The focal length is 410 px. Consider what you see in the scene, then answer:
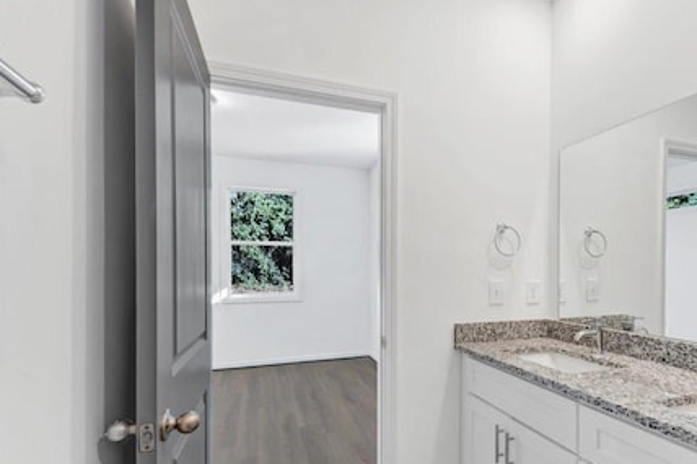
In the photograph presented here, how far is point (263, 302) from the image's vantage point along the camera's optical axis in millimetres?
5433

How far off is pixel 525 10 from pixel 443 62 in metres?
0.62

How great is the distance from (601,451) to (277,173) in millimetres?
4963

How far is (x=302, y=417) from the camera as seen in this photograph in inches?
138

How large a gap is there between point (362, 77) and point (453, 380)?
1.54 m

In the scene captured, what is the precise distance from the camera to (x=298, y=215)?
5599mm

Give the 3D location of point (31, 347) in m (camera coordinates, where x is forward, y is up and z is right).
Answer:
(0.76, -0.20, -0.51)

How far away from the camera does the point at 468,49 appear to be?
7.11ft

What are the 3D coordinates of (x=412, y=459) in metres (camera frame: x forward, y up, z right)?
(1.91, -1.12, 0.32)

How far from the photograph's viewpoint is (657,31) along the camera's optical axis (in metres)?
1.66

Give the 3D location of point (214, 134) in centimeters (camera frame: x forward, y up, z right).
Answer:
(457, 95, -130)

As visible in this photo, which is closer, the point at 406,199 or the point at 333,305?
the point at 406,199

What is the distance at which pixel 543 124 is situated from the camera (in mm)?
2251

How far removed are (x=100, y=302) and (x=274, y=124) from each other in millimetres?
3401

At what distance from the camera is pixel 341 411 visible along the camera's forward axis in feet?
11.9

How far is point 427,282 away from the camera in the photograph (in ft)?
6.58

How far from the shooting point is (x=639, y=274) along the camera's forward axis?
5.64 feet

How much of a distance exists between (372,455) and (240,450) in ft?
3.09

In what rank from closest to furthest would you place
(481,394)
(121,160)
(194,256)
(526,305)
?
1. (121,160)
2. (194,256)
3. (481,394)
4. (526,305)

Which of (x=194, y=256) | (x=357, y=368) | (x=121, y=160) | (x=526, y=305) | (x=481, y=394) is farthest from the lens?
(x=357, y=368)

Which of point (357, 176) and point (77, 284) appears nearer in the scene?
point (77, 284)

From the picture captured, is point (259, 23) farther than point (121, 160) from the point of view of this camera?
Yes

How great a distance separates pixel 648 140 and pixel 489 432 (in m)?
1.48
